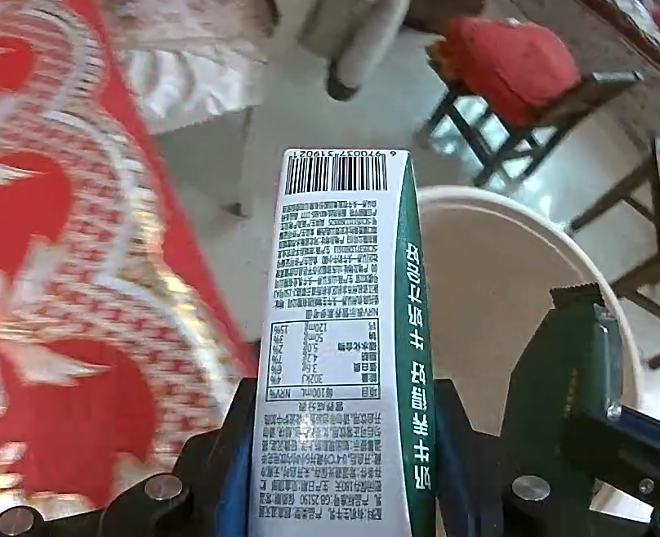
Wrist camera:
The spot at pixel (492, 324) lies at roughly 460 millimeters from the camera.
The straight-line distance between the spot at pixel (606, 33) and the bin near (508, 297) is 1913 millimeters.
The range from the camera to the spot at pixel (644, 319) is 1359 millimeters.
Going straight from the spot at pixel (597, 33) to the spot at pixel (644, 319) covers 1233 millimeters.
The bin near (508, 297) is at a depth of 426 millimeters.
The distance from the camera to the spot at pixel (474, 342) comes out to 491 millimeters.
